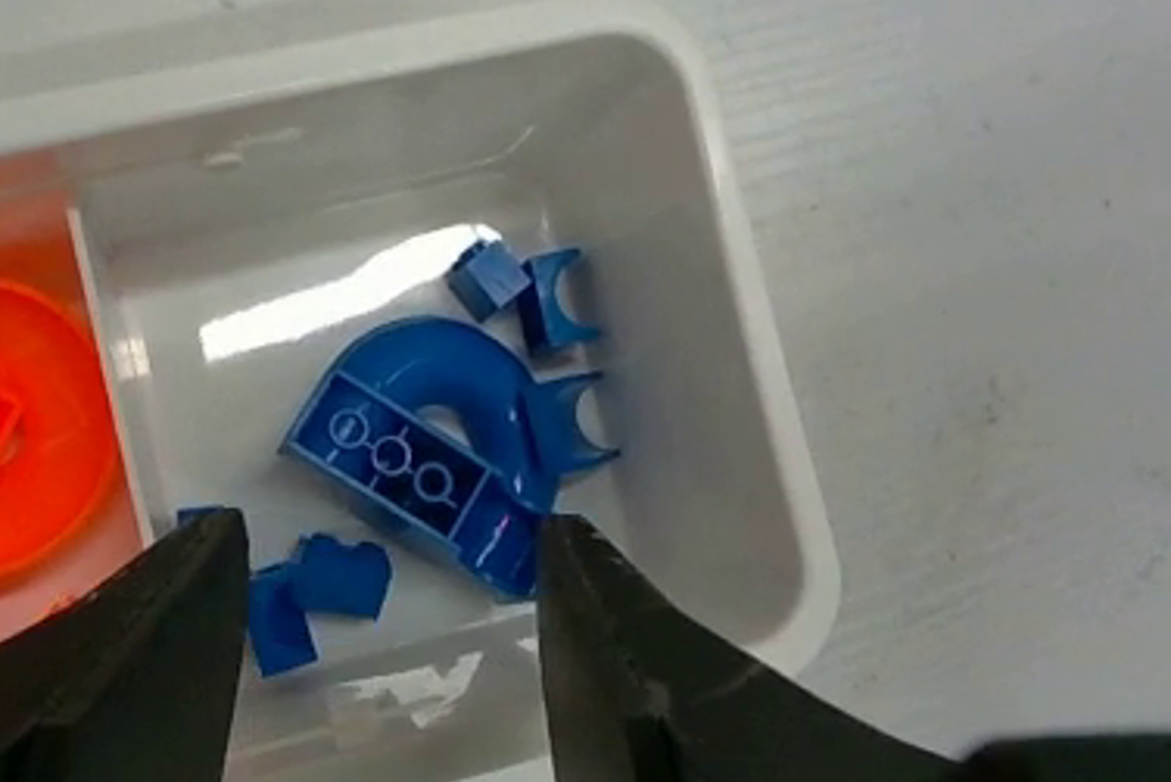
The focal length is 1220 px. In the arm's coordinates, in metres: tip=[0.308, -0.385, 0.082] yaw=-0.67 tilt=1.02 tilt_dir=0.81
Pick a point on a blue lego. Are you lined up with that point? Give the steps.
Blue lego: pixel (471, 500)
Going straight down, the gripper lands at: (373, 544)
Offset right in the image ~ 0.015 m
Offset up in the image ~ 0.007 m
Image right, in the arm's axes = (cos(yaw), sin(yaw)) = (cos(-0.67), sin(-0.67)) = (0.784, -0.621)
Image up, in the arm's axes = (-sin(yaw), cos(yaw)) = (0.621, 0.784)
Move = offset right * image right + offset up * image up = 0.015 * (0.784, -0.621) + 0.007 * (0.621, 0.784) = (0.016, -0.004) m
Target = tip + move = (0.308, -0.385) + (0.016, -0.004) = (0.324, -0.389) m
Length of the move = sqrt(0.016**2 + (-0.004)**2) = 0.016 m
Lined up (within 0.02 m)? 0.016 < 0.02, so yes
